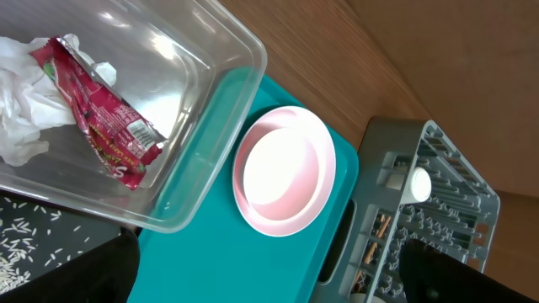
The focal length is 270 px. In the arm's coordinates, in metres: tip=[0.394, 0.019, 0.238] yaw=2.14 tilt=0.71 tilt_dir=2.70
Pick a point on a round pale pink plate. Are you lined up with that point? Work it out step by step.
Round pale pink plate: at (290, 218)
Going straight down, the gripper lands at: (140, 166)
Error right in the picture ≈ 0.203 m
Error up in the picture ≈ -0.094 m
Picture right, in the arm's axes = (cos(yaw), sin(yaw)) = (cos(2.14), sin(2.14)) = (-0.539, 0.842)
Picture up, in the arm's axes = (-sin(yaw), cos(yaw)) = (-0.842, -0.539)
Move = error right · picture right + error up · picture up = 0.203 · (-0.539, 0.842) + (-0.094) · (-0.842, -0.539) = (-0.030, 0.222) m
Goal = tip + move = (0.394, 0.019) + (-0.030, 0.222) = (0.364, 0.241) m
Length of the move = √((-0.030)² + 0.222²) = 0.224 m
Lined up (within 0.02 m)? 0.224 ≥ 0.02, so no
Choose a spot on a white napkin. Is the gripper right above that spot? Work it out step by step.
White napkin: at (34, 108)
Going straight down, the gripper lands at: (140, 166)
Error right in the picture ≈ -0.077 m
Error up in the picture ≈ 0.055 m
Picture right, in the arm's axes = (cos(yaw), sin(yaw)) = (cos(2.14), sin(2.14)) = (-0.539, 0.842)
Picture up, in the arm's axes = (-sin(yaw), cos(yaw)) = (-0.842, -0.539)
Move = error right · picture right + error up · picture up = -0.077 · (-0.539, 0.842) + 0.055 · (-0.842, -0.539) = (-0.005, -0.094) m
Goal = tip + move = (0.394, 0.019) + (-0.005, -0.094) = (0.389, -0.075) m
Length of the move = √((-0.005)² + (-0.094)²) = 0.094 m
Lined up (within 0.02 m)? 0.094 ≥ 0.02, so no
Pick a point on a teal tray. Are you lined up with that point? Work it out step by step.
Teal tray: at (212, 263)
Going straight down, the gripper lands at: (140, 166)
Error right in the picture ≈ 0.087 m
Error up in the picture ≈ -0.139 m
Picture right, in the arm's axes = (cos(yaw), sin(yaw)) = (cos(2.14), sin(2.14)) = (-0.539, 0.842)
Picture up, in the arm's axes = (-sin(yaw), cos(yaw)) = (-0.842, -0.539)
Move = error right · picture right + error up · picture up = 0.087 · (-0.539, 0.842) + (-0.139) · (-0.842, -0.539) = (0.070, 0.148) m
Goal = tip + move = (0.394, 0.019) + (0.070, 0.148) = (0.464, 0.167) m
Length of the move = √(0.070² + 0.148²) = 0.164 m
Lined up (within 0.02 m)? 0.164 ≥ 0.02, so no
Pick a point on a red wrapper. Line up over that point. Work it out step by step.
Red wrapper: at (120, 133)
Going straight down, the gripper lands at: (140, 166)
Error right in the picture ≈ -0.016 m
Error up in the picture ≈ 0.034 m
Picture right, in the arm's axes = (cos(yaw), sin(yaw)) = (cos(2.14), sin(2.14)) = (-0.539, 0.842)
Picture up, in the arm's axes = (-sin(yaw), cos(yaw)) = (-0.842, -0.539)
Move = error right · picture right + error up · picture up = -0.016 · (-0.539, 0.842) + 0.034 · (-0.842, -0.539) = (-0.020, -0.032) m
Goal = tip + move = (0.394, 0.019) + (-0.020, -0.032) = (0.374, -0.013) m
Length of the move = √((-0.020)² + (-0.032)²) = 0.038 m
Lined up before the move (within 0.02 m)? 0.038 ≥ 0.02, so no
